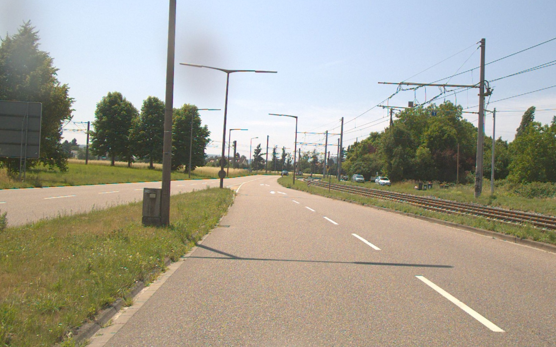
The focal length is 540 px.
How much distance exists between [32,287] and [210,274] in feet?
8.97

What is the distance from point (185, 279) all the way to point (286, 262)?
2.16 m

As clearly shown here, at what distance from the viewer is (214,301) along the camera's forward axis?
6.54m

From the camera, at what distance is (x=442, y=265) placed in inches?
367

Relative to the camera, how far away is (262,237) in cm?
1293

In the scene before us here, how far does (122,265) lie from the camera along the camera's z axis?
7539 millimetres

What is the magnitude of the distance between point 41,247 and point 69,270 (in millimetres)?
2258

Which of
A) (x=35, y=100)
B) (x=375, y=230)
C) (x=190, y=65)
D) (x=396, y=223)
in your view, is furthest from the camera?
(x=190, y=65)

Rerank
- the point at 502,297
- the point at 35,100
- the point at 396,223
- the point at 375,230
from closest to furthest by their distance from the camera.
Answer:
1. the point at 502,297
2. the point at 375,230
3. the point at 396,223
4. the point at 35,100

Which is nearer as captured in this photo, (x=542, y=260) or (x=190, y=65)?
(x=542, y=260)

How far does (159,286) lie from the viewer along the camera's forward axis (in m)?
7.21

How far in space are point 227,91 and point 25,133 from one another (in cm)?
1507

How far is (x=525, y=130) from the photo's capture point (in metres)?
63.2

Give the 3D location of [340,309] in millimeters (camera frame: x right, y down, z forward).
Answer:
(712, 1472, 6150)

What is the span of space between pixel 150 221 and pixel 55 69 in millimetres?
29596

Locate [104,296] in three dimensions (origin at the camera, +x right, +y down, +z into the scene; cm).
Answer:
(-186, 126, 590)

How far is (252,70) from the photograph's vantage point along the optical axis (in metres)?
41.3

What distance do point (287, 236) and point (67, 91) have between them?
28716 mm

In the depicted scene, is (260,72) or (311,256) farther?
(260,72)

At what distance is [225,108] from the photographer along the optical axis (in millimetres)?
41317

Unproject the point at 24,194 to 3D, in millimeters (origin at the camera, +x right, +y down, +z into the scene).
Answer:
(-11272, 895, 24536)

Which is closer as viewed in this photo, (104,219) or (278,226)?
(104,219)

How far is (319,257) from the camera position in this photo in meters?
10.0
